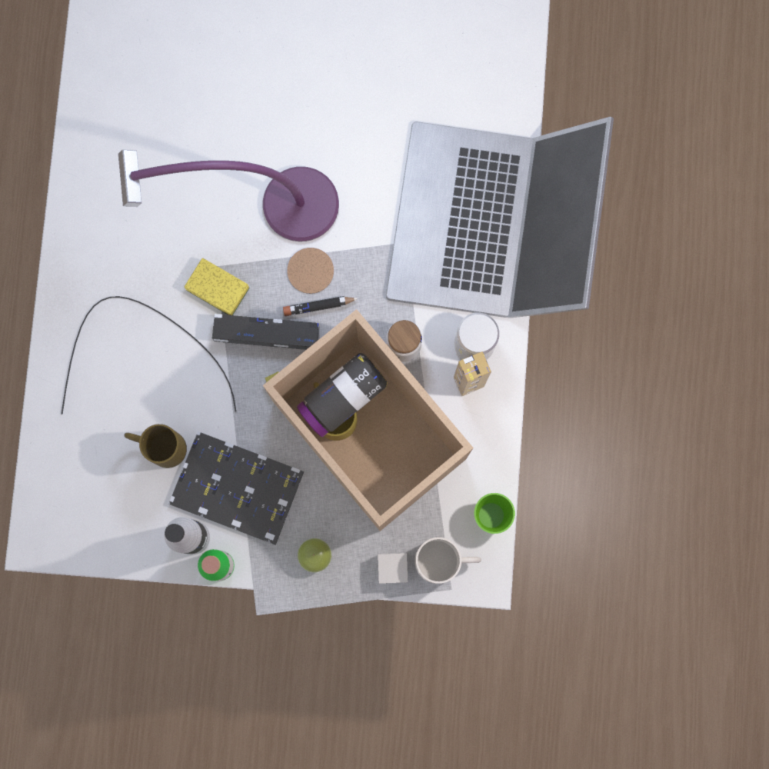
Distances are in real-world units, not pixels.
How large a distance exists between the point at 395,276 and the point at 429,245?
8.4 centimetres

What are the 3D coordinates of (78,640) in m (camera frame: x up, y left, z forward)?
(-0.566, 0.674, 3.133)

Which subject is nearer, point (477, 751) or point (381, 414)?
point (381, 414)

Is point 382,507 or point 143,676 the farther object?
point 143,676

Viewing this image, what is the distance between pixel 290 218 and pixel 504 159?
407mm

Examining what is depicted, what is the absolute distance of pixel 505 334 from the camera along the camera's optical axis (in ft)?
8.426

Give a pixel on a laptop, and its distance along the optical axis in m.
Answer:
(500, 219), 2.584 m

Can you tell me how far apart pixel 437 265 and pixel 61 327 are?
2.270 feet

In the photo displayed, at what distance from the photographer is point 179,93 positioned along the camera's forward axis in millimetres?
2633

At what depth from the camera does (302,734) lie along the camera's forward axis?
10.184 feet

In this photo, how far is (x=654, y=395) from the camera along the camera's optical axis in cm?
320.7

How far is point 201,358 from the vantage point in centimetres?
256.3

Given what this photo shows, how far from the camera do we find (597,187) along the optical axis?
95.46 inches

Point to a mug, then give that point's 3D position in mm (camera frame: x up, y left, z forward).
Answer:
(161, 445), at (-109, 399, 2537)

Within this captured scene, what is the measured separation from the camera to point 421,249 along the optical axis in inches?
101.49

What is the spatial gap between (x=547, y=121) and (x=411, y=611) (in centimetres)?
116.7

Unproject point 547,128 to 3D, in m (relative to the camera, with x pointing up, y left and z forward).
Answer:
(0.593, -0.379, 3.294)

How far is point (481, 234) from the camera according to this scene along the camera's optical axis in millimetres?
2581

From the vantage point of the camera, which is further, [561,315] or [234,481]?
[561,315]
